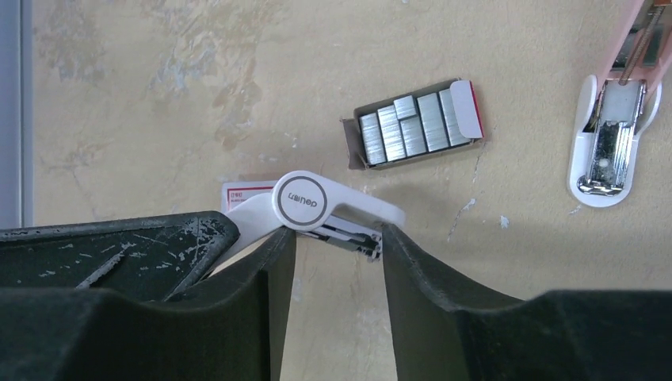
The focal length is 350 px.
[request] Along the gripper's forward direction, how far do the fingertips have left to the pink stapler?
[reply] The forward distance from the fingertips along the tool axis to the pink stapler is 5.7 cm.
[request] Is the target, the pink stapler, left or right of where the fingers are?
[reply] To grasp the pink stapler, the jaws have to slide right.
